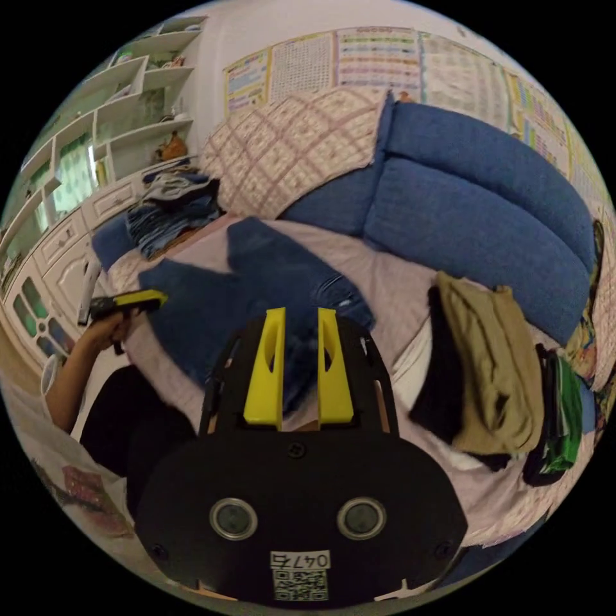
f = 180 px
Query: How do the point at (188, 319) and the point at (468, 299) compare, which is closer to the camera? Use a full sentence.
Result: Measured from the camera, the closer of the point at (188, 319) and the point at (468, 299) is the point at (468, 299).
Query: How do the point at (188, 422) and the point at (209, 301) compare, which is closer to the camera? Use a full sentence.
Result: Measured from the camera, the closer of the point at (188, 422) and the point at (209, 301) is the point at (188, 422).
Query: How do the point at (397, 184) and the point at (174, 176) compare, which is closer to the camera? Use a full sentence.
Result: Measured from the camera, the closer of the point at (397, 184) and the point at (174, 176) is the point at (397, 184).
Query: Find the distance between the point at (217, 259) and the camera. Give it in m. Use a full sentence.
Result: Measured from the camera, the point at (217, 259) is 0.844 metres away.
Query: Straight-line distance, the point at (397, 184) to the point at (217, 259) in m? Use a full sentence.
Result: The actual distance between the point at (397, 184) and the point at (217, 259) is close to 0.987 metres.
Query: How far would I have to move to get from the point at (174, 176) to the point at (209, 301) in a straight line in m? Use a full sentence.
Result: The segment joining the point at (174, 176) and the point at (209, 301) has a length of 1.112 metres.
